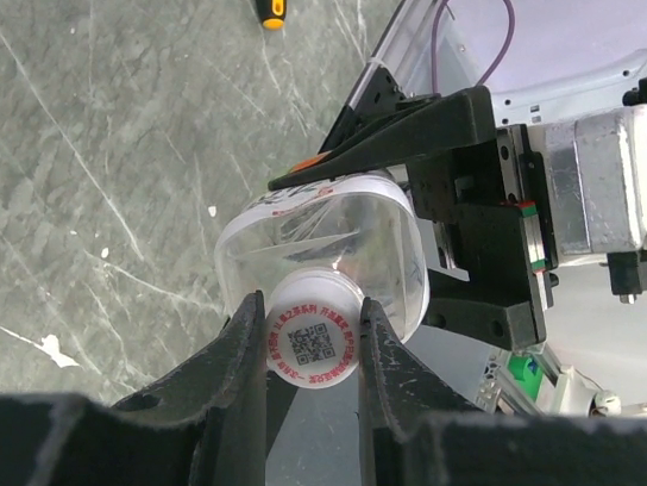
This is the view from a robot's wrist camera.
Comparing the spot at (x=363, y=310) with the spot at (x=29, y=45), the nearer to the camera is the spot at (x=363, y=310).
Comparing the spot at (x=641, y=323) with the spot at (x=633, y=122), the nearer to the camera is the spot at (x=633, y=122).
Comparing the spot at (x=157, y=187) with the spot at (x=495, y=256), the nearer to the camera is the spot at (x=495, y=256).
